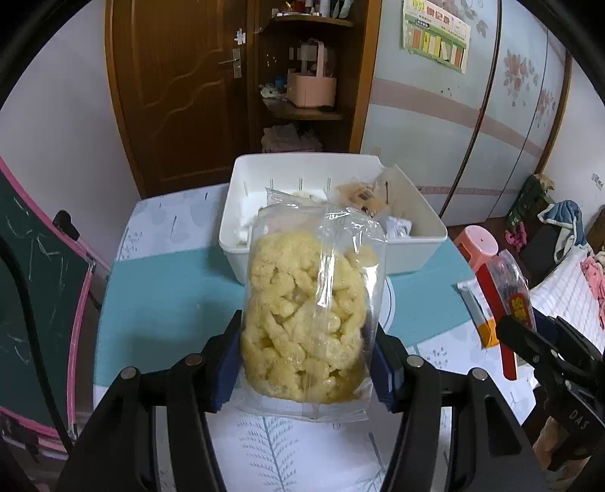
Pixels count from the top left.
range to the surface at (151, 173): 130.0 cm.
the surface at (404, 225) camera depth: 34.9 cm.
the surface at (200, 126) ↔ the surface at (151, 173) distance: 49.3 cm.
